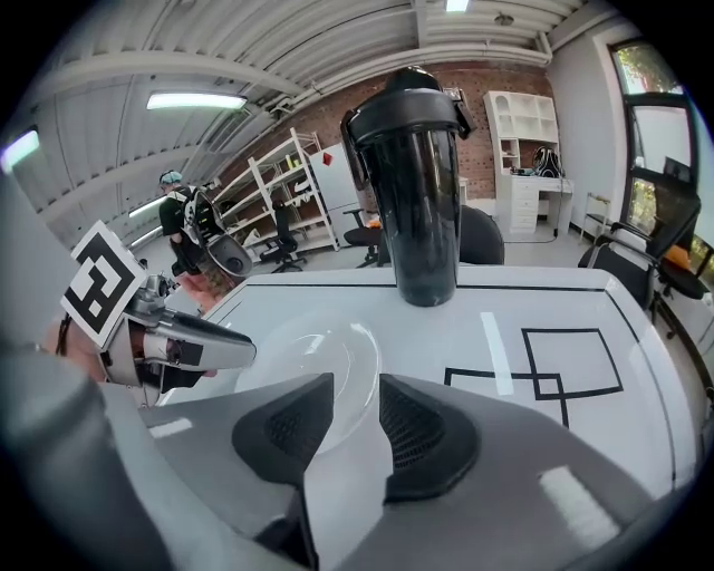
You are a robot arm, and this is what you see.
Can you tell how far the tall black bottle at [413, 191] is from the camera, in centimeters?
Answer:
11.0 cm.
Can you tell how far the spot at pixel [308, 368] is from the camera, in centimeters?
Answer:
15.7 cm.
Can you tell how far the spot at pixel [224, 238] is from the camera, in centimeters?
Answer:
127.4 cm.
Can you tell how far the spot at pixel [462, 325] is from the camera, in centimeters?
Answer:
14.6 cm.
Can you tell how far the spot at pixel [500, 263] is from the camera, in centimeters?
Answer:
42.6 cm.
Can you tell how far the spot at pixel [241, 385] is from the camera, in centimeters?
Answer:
14.3 cm.
